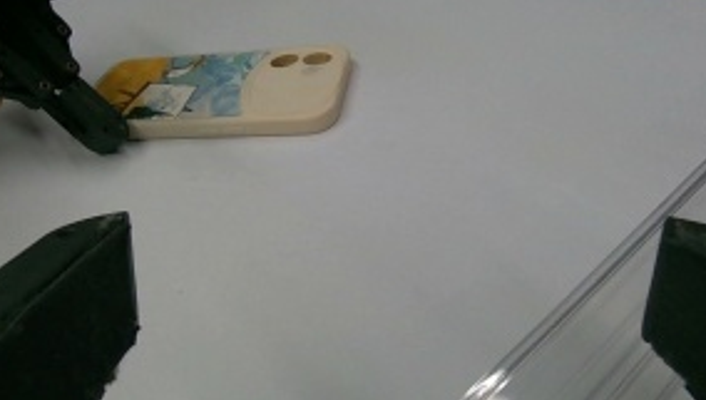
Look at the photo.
Please report the distance between the lens and the case at (232, 88).
Answer: 31.8 cm
Estimate depth: the spot at pixel (411, 31).
Answer: 35.2 cm
The spot at pixel (635, 209) closer than 10 cm to the lens?
Answer: Nope
Quick one: depth of the spot at pixel (128, 58)?
Answer: 38.6 cm
what depth is the spot at pixel (577, 388) at
Answer: 17.8 cm
For this image, is the camera closer to the spot at pixel (259, 65) or not, when compared with the spot at pixel (568, 172)?
Answer: Nope
